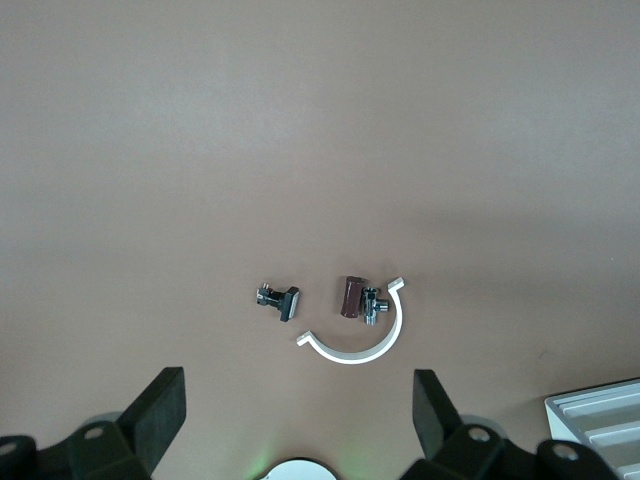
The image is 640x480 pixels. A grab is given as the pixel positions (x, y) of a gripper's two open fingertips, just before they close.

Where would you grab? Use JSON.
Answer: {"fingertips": [[375, 328], [375, 365]]}

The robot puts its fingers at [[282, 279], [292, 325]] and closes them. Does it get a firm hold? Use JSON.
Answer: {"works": true}

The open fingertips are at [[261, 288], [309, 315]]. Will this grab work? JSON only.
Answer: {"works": false, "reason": "slips"}

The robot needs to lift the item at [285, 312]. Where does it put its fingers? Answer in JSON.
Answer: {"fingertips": [[276, 281], [287, 325]]}

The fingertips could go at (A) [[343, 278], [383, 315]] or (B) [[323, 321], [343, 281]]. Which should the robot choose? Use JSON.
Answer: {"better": "A", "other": "finger_hits_object"}

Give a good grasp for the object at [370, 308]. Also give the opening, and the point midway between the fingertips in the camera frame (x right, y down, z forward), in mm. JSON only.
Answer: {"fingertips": [[354, 320], [373, 280]], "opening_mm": 76, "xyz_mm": [65, 91, 624]}

